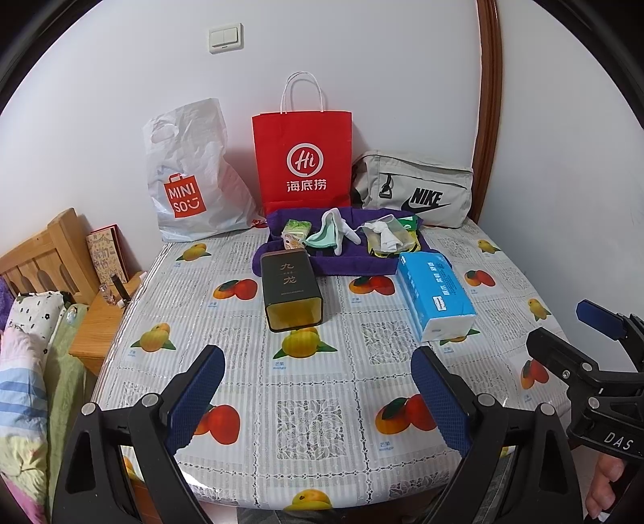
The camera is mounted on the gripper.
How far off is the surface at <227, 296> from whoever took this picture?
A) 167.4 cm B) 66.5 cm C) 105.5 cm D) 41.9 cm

D) 41.9 cm

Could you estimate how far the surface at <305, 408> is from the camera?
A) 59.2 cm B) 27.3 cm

B) 27.3 cm

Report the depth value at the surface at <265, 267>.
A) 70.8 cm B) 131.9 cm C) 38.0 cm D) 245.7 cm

C) 38.0 cm

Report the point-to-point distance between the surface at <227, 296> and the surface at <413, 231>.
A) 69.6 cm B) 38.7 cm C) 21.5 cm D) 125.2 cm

B) 38.7 cm

